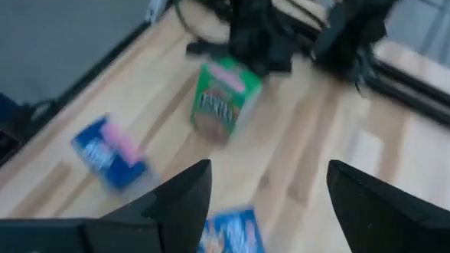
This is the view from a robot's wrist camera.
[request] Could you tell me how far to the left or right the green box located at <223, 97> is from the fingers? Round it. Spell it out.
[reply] four centimetres to the left
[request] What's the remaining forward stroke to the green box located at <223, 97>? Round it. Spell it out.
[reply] twenty-two centimetres
